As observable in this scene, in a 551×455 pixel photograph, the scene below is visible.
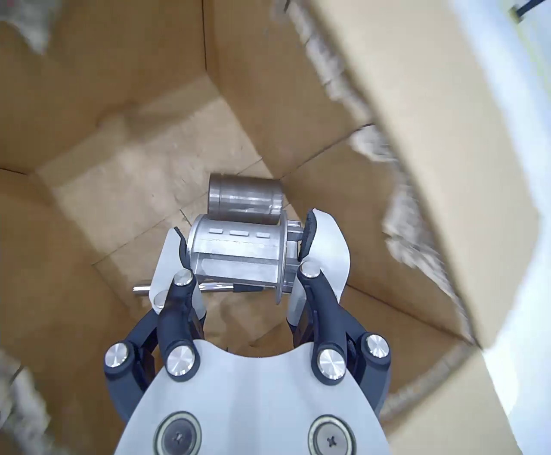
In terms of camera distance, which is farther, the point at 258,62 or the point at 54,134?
the point at 54,134

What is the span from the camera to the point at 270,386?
0.07 m

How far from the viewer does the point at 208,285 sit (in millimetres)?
217

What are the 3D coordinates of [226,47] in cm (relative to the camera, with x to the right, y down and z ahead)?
(-2.8, -13.8, 15.8)

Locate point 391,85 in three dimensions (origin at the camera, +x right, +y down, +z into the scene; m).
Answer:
(0.064, -0.068, 0.096)

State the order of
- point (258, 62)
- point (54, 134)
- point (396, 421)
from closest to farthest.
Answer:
point (396, 421)
point (258, 62)
point (54, 134)

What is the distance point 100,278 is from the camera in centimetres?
20.8

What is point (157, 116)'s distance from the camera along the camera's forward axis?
0.22 metres

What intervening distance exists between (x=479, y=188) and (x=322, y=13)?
128mm

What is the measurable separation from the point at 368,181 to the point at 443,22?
0.352 ft

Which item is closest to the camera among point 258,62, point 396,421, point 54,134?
point 396,421

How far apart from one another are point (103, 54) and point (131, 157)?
9.6 centimetres

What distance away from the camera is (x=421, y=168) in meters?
0.10

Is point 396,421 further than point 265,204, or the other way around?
point 265,204

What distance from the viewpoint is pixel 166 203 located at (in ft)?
0.73

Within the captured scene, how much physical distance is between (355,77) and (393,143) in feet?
0.12

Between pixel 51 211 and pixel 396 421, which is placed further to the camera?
pixel 51 211

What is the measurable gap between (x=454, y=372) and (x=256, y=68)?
0.23 meters

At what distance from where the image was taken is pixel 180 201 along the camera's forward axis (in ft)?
0.73

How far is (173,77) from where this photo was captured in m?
0.20

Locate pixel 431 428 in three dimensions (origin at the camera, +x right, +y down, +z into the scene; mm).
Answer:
(98, 118, 104)

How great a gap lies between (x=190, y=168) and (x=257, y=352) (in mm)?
210

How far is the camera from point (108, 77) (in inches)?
6.16
